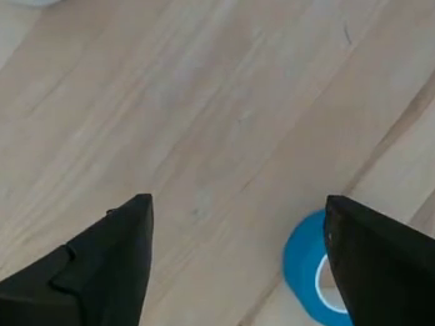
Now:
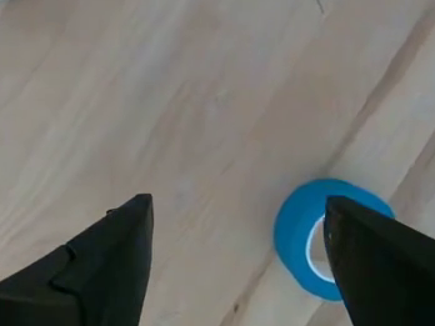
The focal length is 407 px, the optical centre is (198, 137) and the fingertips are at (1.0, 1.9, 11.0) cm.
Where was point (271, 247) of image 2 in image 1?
[280, 270]
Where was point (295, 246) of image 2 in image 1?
[304, 272]
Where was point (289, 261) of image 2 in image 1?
[296, 286]
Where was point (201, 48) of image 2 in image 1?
[231, 67]
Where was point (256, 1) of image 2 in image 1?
[288, 27]
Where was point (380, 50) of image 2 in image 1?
[404, 85]
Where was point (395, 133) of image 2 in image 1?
[413, 165]
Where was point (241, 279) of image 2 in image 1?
[248, 299]
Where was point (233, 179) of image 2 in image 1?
[249, 198]
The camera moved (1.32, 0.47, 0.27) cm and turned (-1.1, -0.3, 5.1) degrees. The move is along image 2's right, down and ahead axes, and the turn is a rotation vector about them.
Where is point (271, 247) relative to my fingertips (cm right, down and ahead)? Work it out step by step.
In image 1: (280, 270)
Lens distortion: small
Corrected for the turn = (280, 270) rotated by (1.1, 0.3, -5.1) degrees = (293, 254)
Disparity in x = 293 - 271 = 22 px
Pixels from centre = 293 - 198 = 95 px
Depth = (focal length × move right - pixels from centre × move ahead) / disparity = (407 × 1.32 - 95 × 0.27) / 22 = (537.24 - 25.65) / 22 = 511.59 / 22 = 23.3 cm
Right of the camera = (x - centre x) × depth / focal length = (271 - 198) × 23.3 / 407 = 4.2 cm
Down from the camera = (y - centre y) × depth / focal length = (247 - 137) × 23.3 / 407 = 6.3 cm
Offset = (right, down, depth) - fingertips = (4.2, 6.3, 23.3) - (1.0, 1.9, 11.0) = (3.2, 4.4, 12.3) cm
Would closing now pinch that exact spot? no
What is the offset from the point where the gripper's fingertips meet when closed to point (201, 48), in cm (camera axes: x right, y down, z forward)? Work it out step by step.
In image 1: (231, 67)
Lens distortion: small
Corrected for the turn = (231, 67) rotated by (1.1, 0.3, -5.1) degrees = (227, 56)
Disparity in x = 227 - 201 = 26 px
Pixels from centre = 227 - 198 = 29 px
Depth = (focal length × move right - pixels from centre × move ahead) / disparity = (407 × 1.32 - 29 × 0.27) / 26 = (537.24 - 7.83) / 26 = 529.41 / 26 = 20.4 cm
Right of the camera = (x - centre x) × depth / focal length = (201 - 198) × 20.4 / 407 = 0.2 cm
Down from the camera = (y - centre y) × depth / focal length = (48 - 137) × 20.4 / 407 = -4.5 cm
Offset = (right, down, depth) - fingertips = (0.2, -4.5, 20.4) - (1.0, 1.9, 11.0) = (-0.8, -6.4, 9.4) cm
Would closing now pinch that exact spot? no
